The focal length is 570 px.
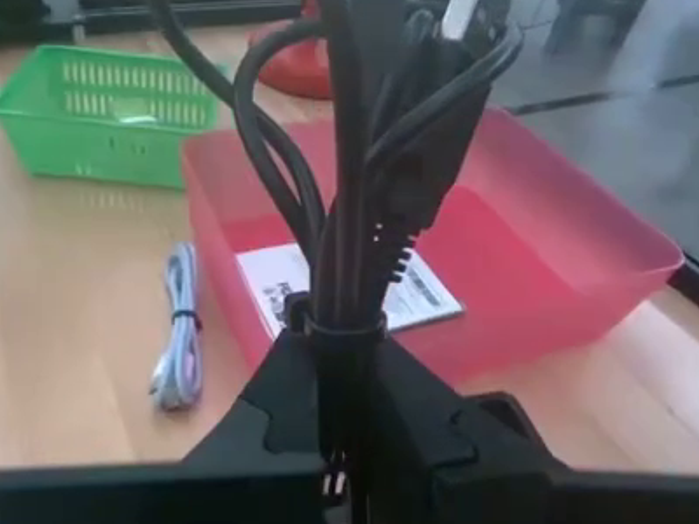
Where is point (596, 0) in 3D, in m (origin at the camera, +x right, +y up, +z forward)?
(1.479, 1.576, 3.635)

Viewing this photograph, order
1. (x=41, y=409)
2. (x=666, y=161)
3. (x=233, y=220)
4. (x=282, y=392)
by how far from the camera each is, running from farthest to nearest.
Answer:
1. (x=666, y=161)
2. (x=233, y=220)
3. (x=41, y=409)
4. (x=282, y=392)

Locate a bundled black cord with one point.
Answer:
(343, 154)

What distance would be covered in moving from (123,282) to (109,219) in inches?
2.51

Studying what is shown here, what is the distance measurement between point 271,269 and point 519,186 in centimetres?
21.0

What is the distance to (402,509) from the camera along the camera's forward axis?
0.220ft

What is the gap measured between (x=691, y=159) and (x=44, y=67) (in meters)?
2.99

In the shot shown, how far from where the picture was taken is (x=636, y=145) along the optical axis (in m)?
2.82

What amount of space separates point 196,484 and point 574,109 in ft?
10.77

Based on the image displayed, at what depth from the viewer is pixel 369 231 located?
9.4 centimetres

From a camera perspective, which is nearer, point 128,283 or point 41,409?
point 41,409

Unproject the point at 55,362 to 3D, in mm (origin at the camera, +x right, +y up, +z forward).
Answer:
(-155, -53, 281)

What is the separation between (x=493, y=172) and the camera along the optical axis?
461mm

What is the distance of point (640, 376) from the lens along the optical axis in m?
0.36

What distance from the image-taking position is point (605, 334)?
14.79 inches

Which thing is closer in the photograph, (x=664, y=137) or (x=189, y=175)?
(x=189, y=175)

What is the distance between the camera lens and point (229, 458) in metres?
0.06

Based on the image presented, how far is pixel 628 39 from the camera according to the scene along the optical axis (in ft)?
11.96
